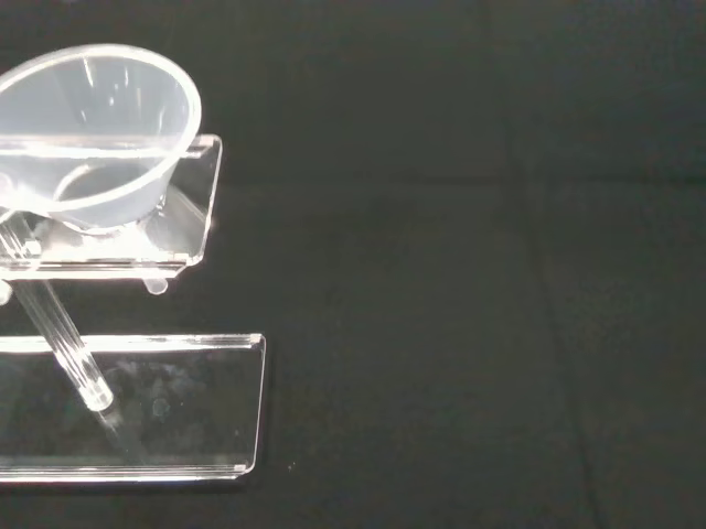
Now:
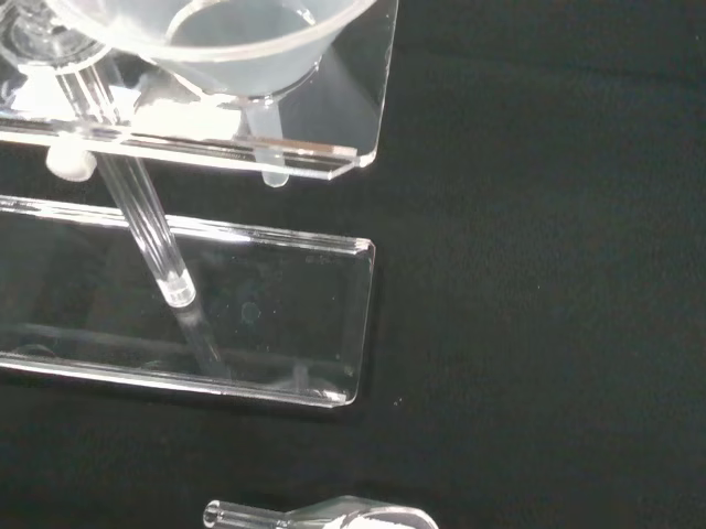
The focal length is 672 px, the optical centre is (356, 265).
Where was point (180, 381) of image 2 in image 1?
[101, 474]
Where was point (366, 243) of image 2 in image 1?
[258, 336]
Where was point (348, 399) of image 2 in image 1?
[247, 468]
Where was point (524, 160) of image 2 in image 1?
[385, 256]
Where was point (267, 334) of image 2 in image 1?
[177, 424]
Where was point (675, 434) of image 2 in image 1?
[519, 461]
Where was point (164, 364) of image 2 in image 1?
[88, 460]
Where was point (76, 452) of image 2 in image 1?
out of view
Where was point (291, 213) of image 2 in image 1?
[194, 321]
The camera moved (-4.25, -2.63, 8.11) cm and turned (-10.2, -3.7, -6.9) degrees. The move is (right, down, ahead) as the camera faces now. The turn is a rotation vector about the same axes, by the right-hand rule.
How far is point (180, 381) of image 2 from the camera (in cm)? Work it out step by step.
In image 1: (101, 474)
Lens distortion: small
Without the rotation = (101, 474) rotated by (10.2, 3.7, 6.9) degrees = (142, 318)
Shift in y = 318 − 381 = -63 px
Pixels from centre = 318 − 265 = 53 px
Depth = (focal length × move down − pixels from centre × move ahead) ÷ shift = (672 × (-2.63) − 53 × 8.11) ÷ (-63) = (-1767.36 − 429.83) ÷ (-63) = -2197.19 ÷ (-63) = 34.9 cm
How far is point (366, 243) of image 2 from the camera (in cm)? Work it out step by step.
In image 1: (258, 336)
Lens distortion: small
Without the rotation = (258, 336) rotated by (10.2, 3.7, 6.9) degrees = (302, 207)
Shift in x = 302 − 366 = -64 px
Pixels from centre = 302 − 356 = -54 px
Depth = (focal length × move right − pixels from centre × move ahead) ÷ shift = (672 × (-4.25) − (-54) × 8.11) ÷ (-64) = (-2856 − (-437.94)) ÷ (-64) = -2418.06 ÷ (-64) = 37.8 cm
